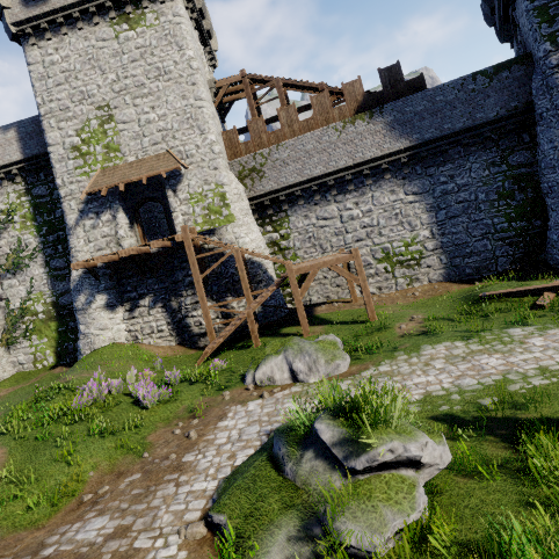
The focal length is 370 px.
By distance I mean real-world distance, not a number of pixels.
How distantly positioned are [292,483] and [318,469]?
0.56m

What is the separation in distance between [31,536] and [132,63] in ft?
70.9

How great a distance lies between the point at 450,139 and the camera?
62.9 feet

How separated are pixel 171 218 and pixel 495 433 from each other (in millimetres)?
18383

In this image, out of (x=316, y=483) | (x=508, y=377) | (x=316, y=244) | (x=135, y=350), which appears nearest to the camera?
(x=316, y=483)

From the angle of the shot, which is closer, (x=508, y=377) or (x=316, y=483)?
(x=316, y=483)

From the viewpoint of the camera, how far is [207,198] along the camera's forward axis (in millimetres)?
20293

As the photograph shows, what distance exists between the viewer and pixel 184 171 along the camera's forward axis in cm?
2019

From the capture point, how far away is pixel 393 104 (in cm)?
1952

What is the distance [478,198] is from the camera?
19670 millimetres

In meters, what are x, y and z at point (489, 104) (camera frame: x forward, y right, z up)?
(18.42, 10.34, 8.69)

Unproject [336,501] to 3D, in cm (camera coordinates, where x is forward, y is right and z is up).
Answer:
(558, 78, -309)

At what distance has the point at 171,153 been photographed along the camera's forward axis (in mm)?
19790

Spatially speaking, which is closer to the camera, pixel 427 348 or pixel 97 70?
pixel 427 348

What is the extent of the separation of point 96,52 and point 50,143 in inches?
232

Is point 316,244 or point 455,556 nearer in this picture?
point 455,556

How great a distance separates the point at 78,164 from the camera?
20.2 metres

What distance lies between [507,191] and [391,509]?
61.1ft

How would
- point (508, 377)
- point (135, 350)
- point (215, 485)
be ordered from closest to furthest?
point (215, 485) → point (508, 377) → point (135, 350)

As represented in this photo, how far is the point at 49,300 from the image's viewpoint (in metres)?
24.0

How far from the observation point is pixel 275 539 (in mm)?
5551

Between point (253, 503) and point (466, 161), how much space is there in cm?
1926

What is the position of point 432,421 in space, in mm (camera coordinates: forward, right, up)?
(8430, 3197, -2965)
